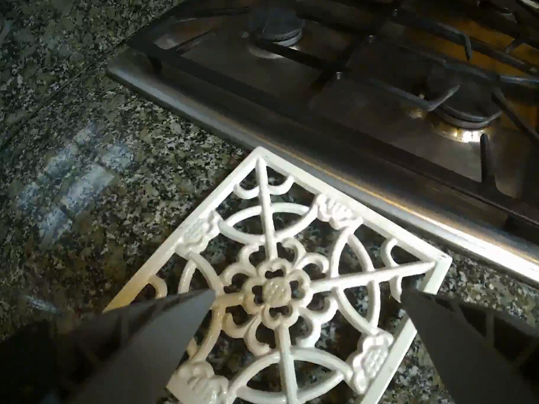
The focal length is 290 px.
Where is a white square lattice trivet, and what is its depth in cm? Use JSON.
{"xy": [209, 394], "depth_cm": 15.4}
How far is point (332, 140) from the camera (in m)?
0.225
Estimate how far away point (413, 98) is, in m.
0.245
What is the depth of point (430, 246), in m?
0.193
